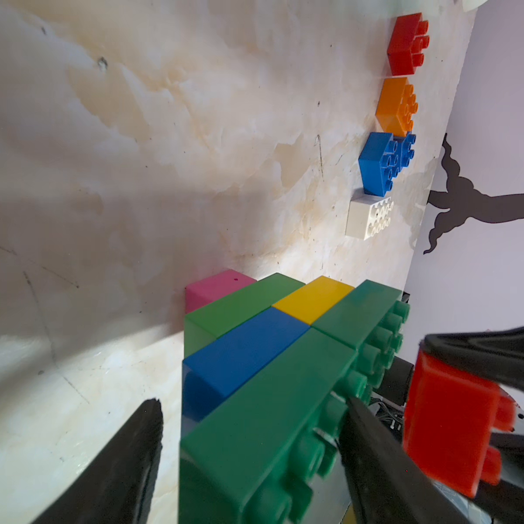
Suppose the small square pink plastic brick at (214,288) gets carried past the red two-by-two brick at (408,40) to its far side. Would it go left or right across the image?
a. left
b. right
b. right
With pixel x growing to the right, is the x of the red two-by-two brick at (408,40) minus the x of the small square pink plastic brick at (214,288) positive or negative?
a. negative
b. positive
b. positive
